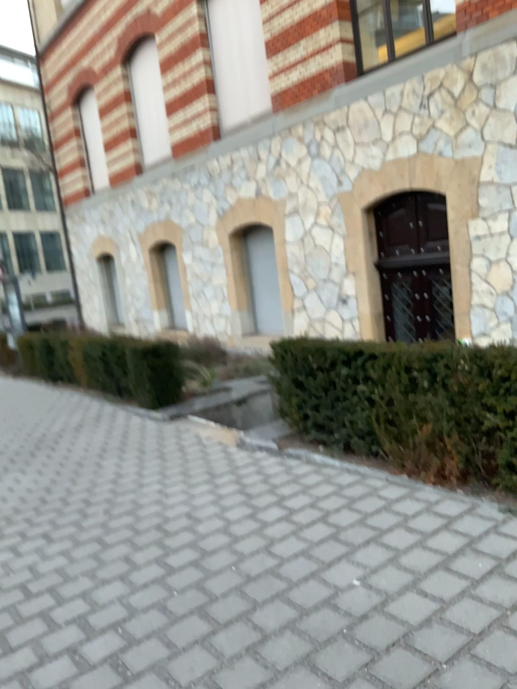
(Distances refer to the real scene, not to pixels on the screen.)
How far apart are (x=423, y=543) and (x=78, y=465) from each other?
9.37 feet

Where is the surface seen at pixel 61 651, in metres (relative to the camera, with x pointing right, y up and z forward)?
(-0.80, -1.29, 2.36)

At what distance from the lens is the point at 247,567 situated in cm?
276

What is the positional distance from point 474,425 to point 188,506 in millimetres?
1777

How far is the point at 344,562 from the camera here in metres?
2.64

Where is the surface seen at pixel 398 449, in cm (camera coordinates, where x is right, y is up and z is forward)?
(91, -73, 374)

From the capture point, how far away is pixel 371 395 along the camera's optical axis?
390 centimetres

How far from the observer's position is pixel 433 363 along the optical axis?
3.45 metres

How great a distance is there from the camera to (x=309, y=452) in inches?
172

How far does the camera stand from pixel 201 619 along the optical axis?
242 cm

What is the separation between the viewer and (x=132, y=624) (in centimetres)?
249

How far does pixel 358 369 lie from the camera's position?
12.9 ft

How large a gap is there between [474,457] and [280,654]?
1.75 metres

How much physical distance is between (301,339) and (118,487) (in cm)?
173

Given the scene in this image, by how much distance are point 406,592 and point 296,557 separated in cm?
59

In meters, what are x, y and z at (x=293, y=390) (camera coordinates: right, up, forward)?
(0.29, -0.42, 4.57)

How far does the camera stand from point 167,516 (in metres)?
3.51
